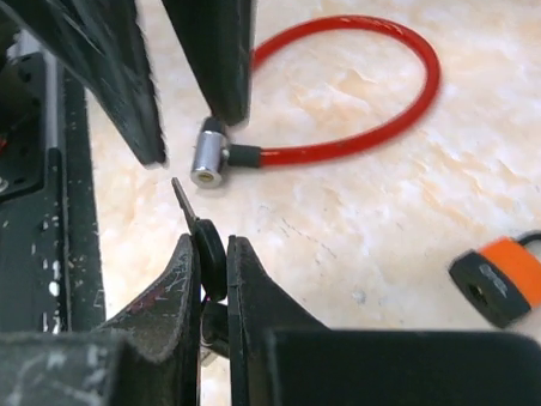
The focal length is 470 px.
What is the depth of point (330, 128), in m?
0.39
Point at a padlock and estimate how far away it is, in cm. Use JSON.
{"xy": [499, 277], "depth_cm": 26.8}
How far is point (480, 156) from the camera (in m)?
0.35
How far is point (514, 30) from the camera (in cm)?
42.8
